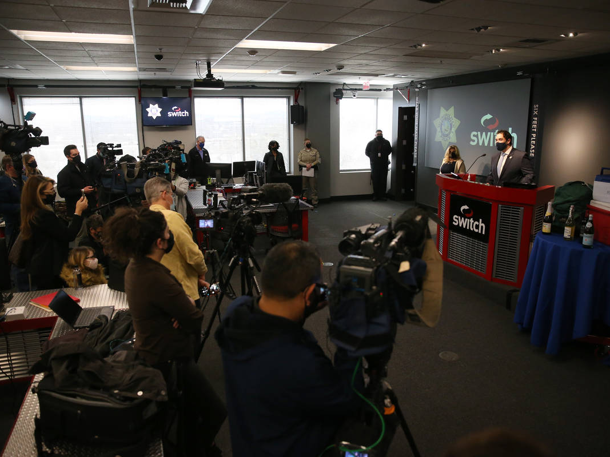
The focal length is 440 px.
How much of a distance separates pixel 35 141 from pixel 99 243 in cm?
292

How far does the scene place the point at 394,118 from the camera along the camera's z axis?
36.3 feet

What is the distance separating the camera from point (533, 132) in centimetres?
714

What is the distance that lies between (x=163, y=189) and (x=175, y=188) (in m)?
2.36

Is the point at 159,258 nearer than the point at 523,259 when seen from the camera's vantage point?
Yes

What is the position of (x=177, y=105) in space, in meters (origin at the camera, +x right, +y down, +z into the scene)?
(-2.89, -2.78, 9.96)

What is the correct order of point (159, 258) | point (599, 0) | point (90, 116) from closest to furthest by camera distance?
point (159, 258) → point (599, 0) → point (90, 116)

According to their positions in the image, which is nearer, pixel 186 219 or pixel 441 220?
pixel 441 220

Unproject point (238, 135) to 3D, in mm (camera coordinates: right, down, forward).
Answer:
(-1640, -2315, 10842)

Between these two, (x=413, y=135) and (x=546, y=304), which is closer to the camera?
(x=546, y=304)

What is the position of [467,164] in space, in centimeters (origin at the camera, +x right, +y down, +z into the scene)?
(322, -127, 862)

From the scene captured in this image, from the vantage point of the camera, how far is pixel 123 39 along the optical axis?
17.0 ft

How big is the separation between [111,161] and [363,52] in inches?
157

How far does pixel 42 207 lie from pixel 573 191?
166 inches

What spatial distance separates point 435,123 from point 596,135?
374 cm

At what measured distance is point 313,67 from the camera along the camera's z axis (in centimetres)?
771

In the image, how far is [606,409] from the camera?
9.23 feet

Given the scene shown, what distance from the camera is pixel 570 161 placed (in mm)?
6664

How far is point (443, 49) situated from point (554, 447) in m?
4.99

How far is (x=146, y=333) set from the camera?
2.02m

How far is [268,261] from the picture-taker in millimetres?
1414

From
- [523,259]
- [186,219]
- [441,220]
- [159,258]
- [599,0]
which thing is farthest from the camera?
[186,219]

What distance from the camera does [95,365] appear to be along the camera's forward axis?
5.34 feet
